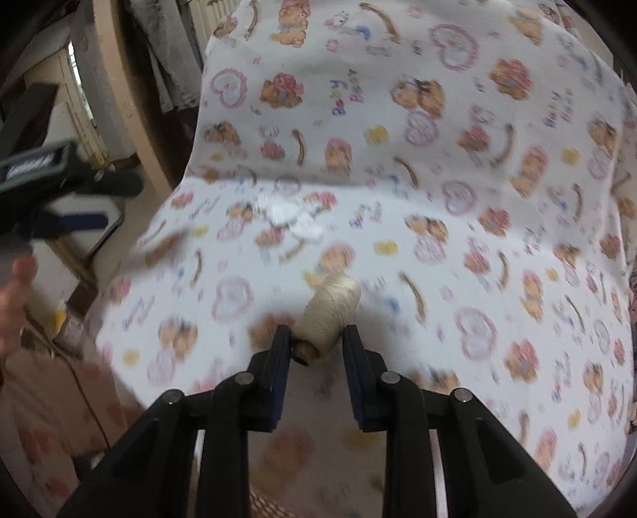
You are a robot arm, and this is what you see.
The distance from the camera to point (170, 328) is 0.152m.
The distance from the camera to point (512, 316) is 0.130m.
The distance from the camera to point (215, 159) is 0.229m.
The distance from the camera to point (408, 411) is 0.057m.
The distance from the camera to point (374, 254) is 0.176m.
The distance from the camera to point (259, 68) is 0.131m.
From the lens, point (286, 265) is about 0.177m away.
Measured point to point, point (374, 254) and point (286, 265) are 0.065m apart.
